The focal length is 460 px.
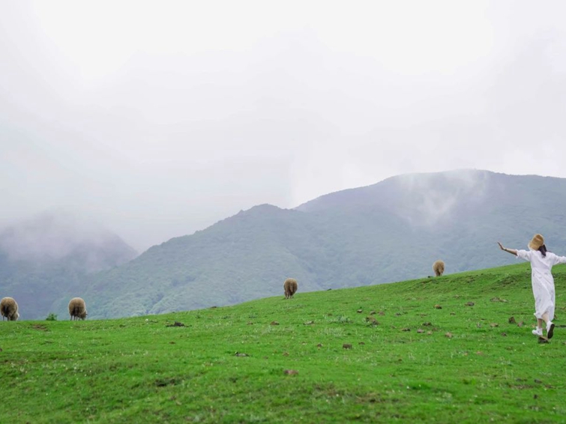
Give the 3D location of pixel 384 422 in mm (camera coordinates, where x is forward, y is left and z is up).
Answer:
(10995, -2404, -5018)

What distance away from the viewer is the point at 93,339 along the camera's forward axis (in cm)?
2583

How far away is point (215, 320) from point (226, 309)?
10560mm

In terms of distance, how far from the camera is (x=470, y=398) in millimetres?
12606

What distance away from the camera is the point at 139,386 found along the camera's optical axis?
15398mm

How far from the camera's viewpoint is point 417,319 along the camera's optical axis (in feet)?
91.9

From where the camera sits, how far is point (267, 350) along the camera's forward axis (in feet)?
65.6

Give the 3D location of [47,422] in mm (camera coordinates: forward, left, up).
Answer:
(13694, 6886, -6187)

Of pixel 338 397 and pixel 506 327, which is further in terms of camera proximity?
pixel 506 327

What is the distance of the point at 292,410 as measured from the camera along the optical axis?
12189 mm

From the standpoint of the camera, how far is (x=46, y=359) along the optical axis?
19965mm

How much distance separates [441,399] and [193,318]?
2619cm

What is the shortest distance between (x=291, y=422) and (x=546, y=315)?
1451cm

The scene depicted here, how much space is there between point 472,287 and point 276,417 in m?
36.5

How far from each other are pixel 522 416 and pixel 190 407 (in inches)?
340

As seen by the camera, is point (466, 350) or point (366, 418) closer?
point (366, 418)

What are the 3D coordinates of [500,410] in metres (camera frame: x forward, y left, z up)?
(11.47, -5.40, -4.95)

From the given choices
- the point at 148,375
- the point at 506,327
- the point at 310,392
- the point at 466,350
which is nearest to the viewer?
the point at 310,392

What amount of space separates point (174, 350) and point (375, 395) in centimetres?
1102

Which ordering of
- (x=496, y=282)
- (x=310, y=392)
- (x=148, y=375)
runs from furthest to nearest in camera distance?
(x=496, y=282), (x=148, y=375), (x=310, y=392)

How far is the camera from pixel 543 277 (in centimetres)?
2053

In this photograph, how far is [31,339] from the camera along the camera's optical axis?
26.8 metres
